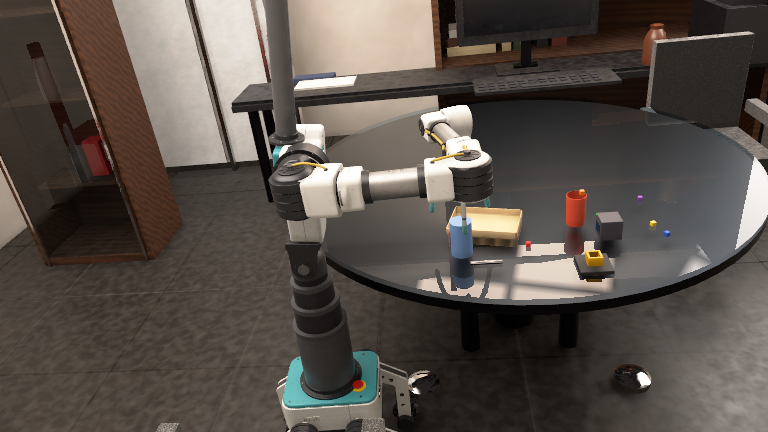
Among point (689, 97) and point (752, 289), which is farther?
point (689, 97)

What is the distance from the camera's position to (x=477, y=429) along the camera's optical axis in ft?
6.869

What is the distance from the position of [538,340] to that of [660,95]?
1410 millimetres

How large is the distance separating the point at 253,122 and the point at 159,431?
8.364 ft

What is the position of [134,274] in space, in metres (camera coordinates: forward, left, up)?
(3.316, 1.422, -0.333)

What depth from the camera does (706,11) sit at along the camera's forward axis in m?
3.215

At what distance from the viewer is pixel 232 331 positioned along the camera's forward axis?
9.035 ft

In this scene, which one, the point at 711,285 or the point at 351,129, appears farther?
the point at 351,129

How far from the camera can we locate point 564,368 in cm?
230.6

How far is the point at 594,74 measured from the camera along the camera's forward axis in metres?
3.154

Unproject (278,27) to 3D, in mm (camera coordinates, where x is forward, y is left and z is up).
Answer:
(1309, 237, 424)

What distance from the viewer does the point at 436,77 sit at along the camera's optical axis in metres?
3.564

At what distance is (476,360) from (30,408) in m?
1.883

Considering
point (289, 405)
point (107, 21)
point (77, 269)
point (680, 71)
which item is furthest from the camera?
point (77, 269)

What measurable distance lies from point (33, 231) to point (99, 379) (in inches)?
51.17

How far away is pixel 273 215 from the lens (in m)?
3.771

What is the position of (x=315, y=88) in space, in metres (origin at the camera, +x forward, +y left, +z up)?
(3.633, 0.428, 0.796)

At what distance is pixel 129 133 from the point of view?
10.652 feet

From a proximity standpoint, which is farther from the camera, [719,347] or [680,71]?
[680,71]

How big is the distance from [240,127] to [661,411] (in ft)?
11.042

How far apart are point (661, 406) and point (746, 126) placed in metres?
2.540

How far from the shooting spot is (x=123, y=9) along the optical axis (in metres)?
4.000

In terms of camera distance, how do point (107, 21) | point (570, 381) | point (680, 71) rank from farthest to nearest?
point (107, 21), point (680, 71), point (570, 381)
